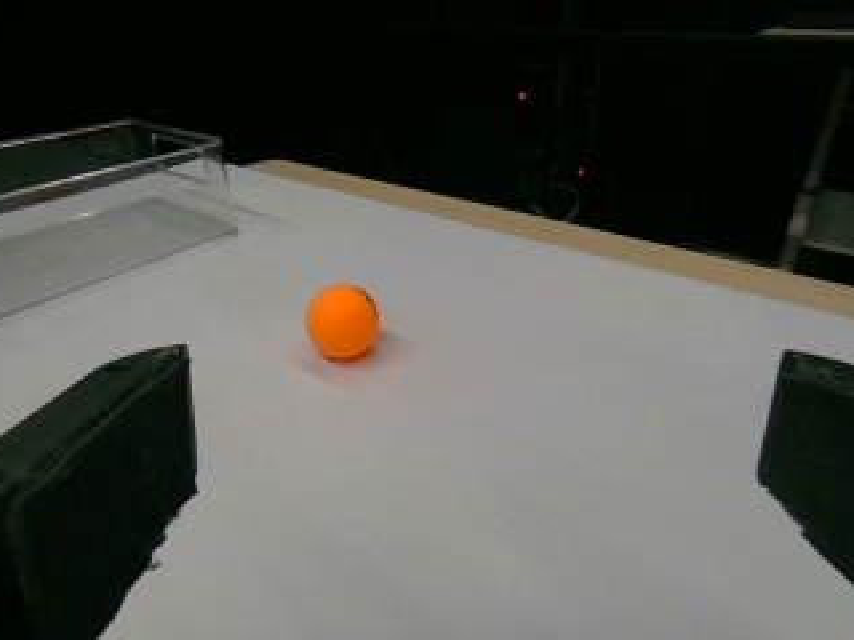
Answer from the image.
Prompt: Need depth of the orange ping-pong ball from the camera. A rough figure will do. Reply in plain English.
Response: The distance between the lens and the orange ping-pong ball is 301 mm.

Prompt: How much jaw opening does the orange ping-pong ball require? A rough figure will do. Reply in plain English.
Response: The width of the orange ping-pong ball is 38 mm.

